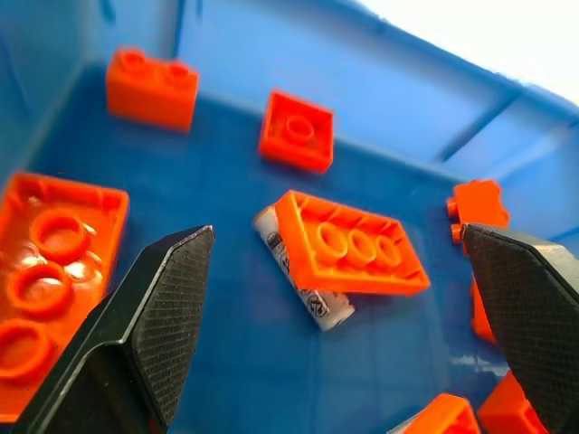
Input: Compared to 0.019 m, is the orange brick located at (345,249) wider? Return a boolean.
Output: True
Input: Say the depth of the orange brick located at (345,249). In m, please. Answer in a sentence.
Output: The range from the camera to the orange brick located at (345,249) is 0.145 m.
